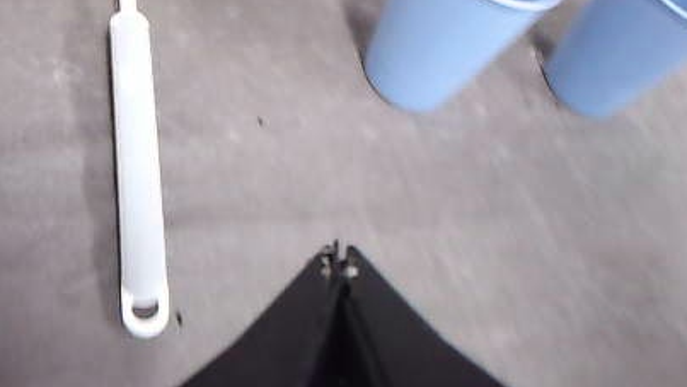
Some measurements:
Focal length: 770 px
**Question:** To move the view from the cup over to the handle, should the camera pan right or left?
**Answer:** left

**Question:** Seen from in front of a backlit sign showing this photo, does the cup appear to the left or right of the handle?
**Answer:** right

